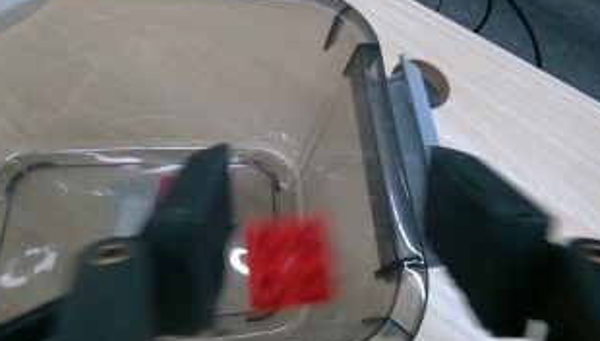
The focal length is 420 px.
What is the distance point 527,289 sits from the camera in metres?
0.074

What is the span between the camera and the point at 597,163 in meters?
0.339

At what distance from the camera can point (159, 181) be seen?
0.275 meters

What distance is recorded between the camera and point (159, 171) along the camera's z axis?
0.917 feet

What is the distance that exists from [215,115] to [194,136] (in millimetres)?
29

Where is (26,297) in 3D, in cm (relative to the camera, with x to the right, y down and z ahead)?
(-15.6, 7.2, 23.9)

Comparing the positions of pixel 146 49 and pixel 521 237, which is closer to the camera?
pixel 521 237

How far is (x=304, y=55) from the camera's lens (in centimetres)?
21.3

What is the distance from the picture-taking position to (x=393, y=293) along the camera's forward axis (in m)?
0.142

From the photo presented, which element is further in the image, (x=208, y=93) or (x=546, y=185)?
(x=546, y=185)

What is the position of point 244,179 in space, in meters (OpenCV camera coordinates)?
(-0.038, 0.006, 0.287)

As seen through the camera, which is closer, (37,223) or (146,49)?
(146,49)

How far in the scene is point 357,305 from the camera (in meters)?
0.168

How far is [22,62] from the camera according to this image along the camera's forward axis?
208 millimetres

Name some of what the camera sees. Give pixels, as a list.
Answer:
- bright red block [289,260]

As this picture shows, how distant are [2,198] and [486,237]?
0.286 metres

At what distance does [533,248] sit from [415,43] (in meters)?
0.325
